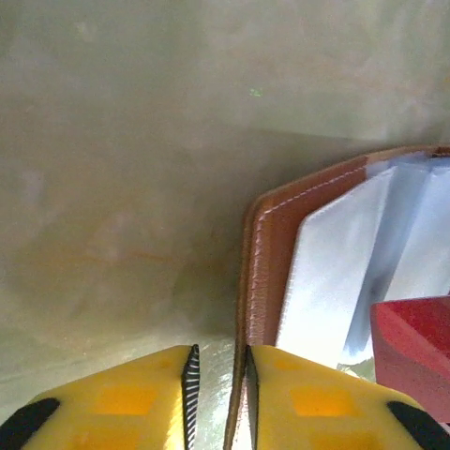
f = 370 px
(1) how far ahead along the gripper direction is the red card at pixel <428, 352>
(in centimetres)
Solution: 3.7 cm
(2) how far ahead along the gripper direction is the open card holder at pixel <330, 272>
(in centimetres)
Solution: 3.2 cm
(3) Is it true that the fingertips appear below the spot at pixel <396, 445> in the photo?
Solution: no
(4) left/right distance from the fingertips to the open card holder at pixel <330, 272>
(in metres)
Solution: right: 0.036 m
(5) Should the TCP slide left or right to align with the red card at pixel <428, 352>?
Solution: right
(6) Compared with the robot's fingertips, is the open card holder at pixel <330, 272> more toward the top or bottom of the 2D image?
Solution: top
